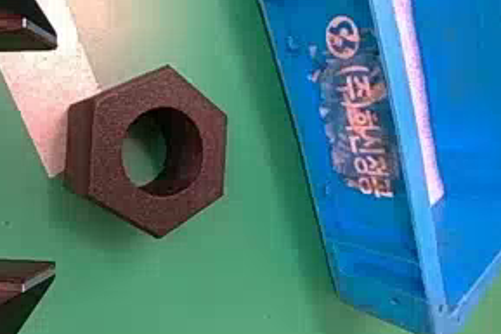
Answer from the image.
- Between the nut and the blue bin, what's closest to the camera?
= nut
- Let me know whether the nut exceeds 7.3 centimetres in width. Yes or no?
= Yes
